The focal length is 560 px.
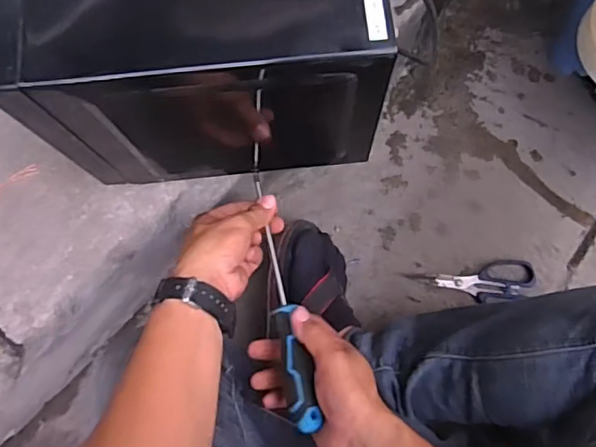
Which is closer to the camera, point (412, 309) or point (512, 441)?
point (512, 441)

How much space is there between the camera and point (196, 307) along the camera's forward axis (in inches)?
19.42

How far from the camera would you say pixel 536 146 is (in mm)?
835

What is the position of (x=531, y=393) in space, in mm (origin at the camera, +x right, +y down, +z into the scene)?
(217, 155, 520)

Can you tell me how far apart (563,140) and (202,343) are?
0.64m

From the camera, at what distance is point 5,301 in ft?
2.03

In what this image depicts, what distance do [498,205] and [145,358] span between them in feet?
1.85

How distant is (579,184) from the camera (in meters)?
0.82

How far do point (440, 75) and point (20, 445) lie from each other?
2.548 feet

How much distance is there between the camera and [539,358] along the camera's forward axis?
0.51 meters

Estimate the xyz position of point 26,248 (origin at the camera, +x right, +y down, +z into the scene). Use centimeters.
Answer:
(-28.9, 2.4, 63.4)

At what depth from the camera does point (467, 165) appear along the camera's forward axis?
83.5cm

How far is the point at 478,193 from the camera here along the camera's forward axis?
32.46 inches

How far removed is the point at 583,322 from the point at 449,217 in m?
0.34

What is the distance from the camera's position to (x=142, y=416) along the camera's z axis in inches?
17.14

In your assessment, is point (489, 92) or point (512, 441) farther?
point (489, 92)

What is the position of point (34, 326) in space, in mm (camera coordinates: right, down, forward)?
(-269, 103, 615)

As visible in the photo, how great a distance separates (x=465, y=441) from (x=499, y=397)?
0.318 feet

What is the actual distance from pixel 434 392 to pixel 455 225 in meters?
0.29

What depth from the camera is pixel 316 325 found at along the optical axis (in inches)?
20.77
